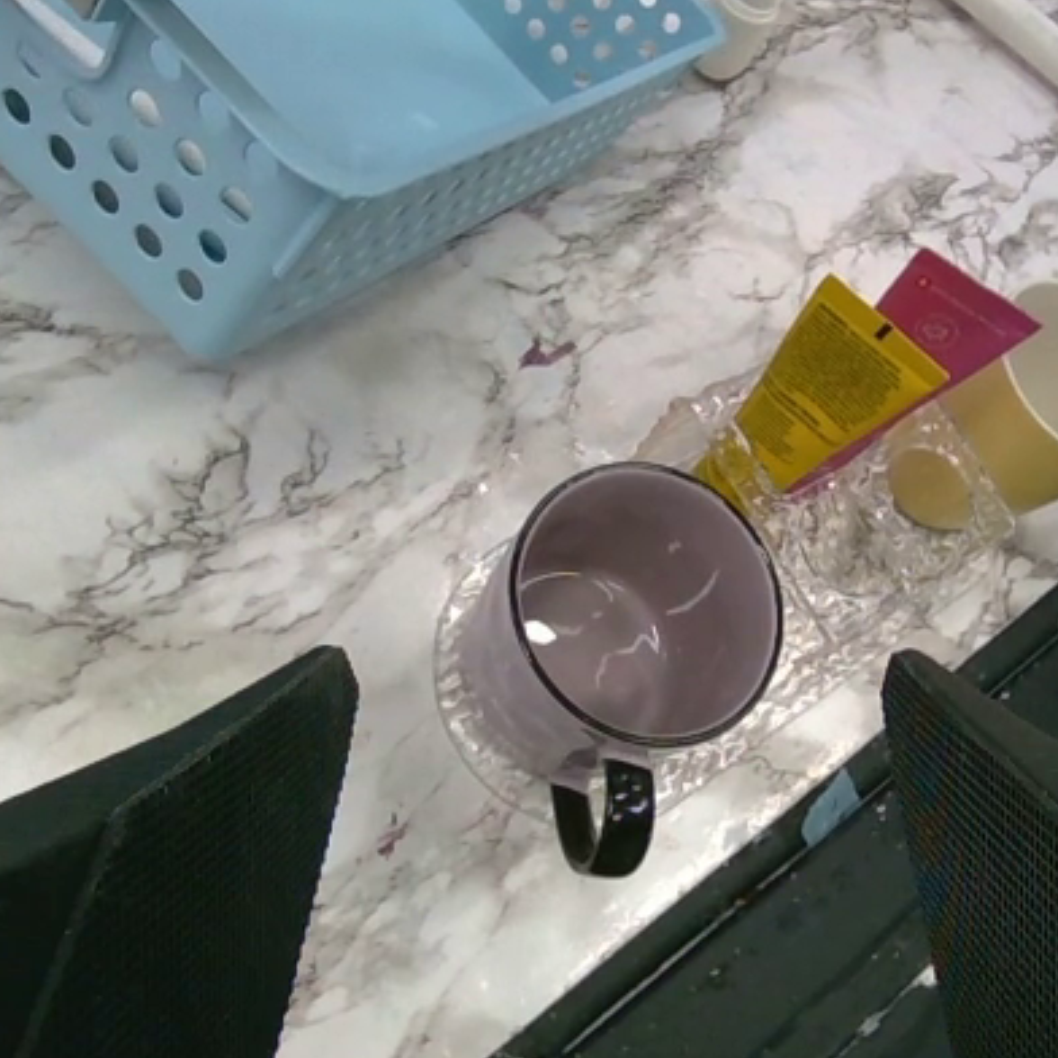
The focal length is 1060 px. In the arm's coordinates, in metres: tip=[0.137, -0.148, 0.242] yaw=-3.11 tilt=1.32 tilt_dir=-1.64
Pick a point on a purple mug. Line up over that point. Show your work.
Purple mug: pixel (622, 632)
Spot straight below the gripper: (383, 869)
Gap right in the image ~ 0.077 m
Gap up in the image ~ 0.087 m
Image right, in the arm's axes = (cos(yaw), sin(yaw)) = (cos(-3.11), sin(-3.11)) = (-1.000, -0.032)
Image up, in the arm's axes = (-sin(yaw), cos(yaw)) = (0.032, -1.000)
Move = gap right * image right + gap up * image up = 0.077 * (-1.000, -0.032) + 0.087 * (0.032, -1.000) = (-0.074, -0.089) m
Goal = tip + move = (0.137, -0.148) + (-0.074, -0.089) = (0.063, -0.237) m
Length of the move = sqrt((-0.074)**2 + (-0.089)**2) = 0.116 m
Lined up already (within 0.02 m)? 0.116 >= 0.02, so no
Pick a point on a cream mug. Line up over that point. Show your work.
Cream mug: pixel (1053, 384)
Spot straight below the gripper: (383, 869)
Gap right in the image ~ 0.252 m
Gap up in the image ~ 0.203 m
Image right, in the arm's axes = (cos(yaw), sin(yaw)) = (cos(-3.11), sin(-3.11)) = (-1.000, -0.032)
Image up, in the arm's axes = (-sin(yaw), cos(yaw)) = (0.032, -1.000)
Move = gap right * image right + gap up * image up = 0.252 * (-1.000, -0.032) + 0.203 * (0.032, -1.000) = (-0.246, -0.211) m
Goal = tip + move = (0.137, -0.148) + (-0.246, -0.211) = (-0.109, -0.359) m
Length of the move = sqrt((-0.246)**2 + (-0.211)**2) = 0.324 m
Lined up already (within 0.02 m)? 0.324 >= 0.02, so no
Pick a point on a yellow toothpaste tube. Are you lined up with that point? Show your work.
Yellow toothpaste tube: pixel (846, 376)
Spot straight below the gripper: (383, 869)
Gap right in the image ~ 0.105 m
Gap up in the image ~ 0.134 m
Image right, in the arm's axes = (cos(yaw), sin(yaw)) = (cos(-3.11), sin(-3.11)) = (-1.000, -0.032)
Image up, in the arm's axes = (-sin(yaw), cos(yaw)) = (0.032, -1.000)
Move = gap right * image right + gap up * image up = 0.105 * (-1.000, -0.032) + 0.134 * (0.032, -1.000) = (-0.101, -0.137) m
Goal = tip + move = (0.137, -0.148) + (-0.101, -0.137) = (0.036, -0.285) m
Length of the move = sqrt((-0.101)**2 + (-0.137)**2) = 0.170 m
Lined up (within 0.02 m)? 0.170 >= 0.02, so no
